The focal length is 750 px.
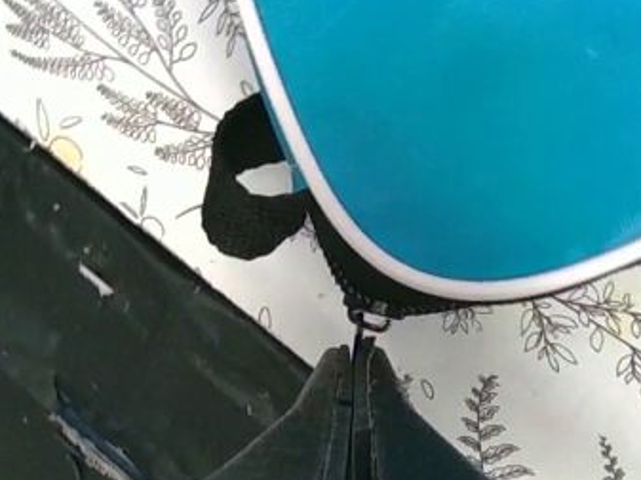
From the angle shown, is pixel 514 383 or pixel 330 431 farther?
pixel 514 383

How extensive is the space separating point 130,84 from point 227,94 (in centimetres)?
2.6

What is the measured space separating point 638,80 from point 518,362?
72mm

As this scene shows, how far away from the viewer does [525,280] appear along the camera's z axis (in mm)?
123

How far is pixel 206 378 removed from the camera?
19.8 centimetres

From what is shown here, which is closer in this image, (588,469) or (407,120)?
(407,120)

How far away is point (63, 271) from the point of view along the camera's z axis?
0.678 feet

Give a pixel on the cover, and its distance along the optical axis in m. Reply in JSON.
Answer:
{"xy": [609, 35], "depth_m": 0.115}

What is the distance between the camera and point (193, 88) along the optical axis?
0.578ft

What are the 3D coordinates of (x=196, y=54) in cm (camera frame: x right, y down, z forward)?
(-2.8, -4.2, 17.4)

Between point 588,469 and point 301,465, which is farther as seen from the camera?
point 588,469

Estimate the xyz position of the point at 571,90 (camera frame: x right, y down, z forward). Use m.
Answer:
(0.040, -0.024, 0.117)

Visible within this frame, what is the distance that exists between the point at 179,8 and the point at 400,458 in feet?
0.40

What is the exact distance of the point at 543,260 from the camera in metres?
0.12

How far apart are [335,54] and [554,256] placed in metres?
0.05

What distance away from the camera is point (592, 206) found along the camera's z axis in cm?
11.8

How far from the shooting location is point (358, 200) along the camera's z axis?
0.13 meters

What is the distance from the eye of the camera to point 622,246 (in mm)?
117
